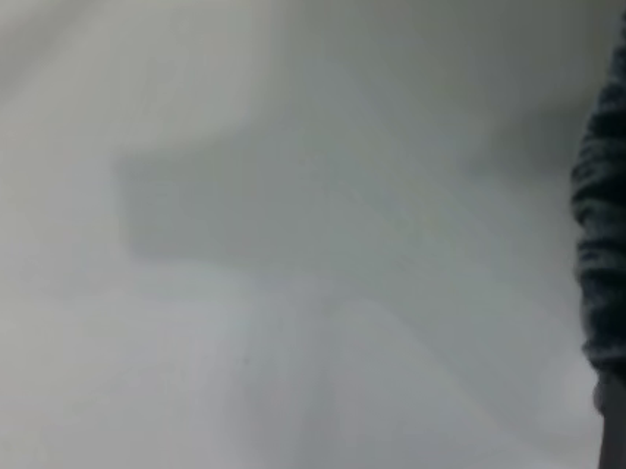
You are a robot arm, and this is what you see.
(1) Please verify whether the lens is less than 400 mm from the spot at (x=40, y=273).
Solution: Yes
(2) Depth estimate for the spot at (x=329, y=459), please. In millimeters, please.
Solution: 203 mm
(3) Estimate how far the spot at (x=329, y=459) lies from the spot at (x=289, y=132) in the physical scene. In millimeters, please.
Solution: 76 mm
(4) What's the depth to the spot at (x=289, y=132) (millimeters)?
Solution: 178 mm
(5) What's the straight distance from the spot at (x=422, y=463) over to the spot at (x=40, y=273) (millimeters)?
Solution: 93 mm
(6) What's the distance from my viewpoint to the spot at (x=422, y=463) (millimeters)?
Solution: 202 mm
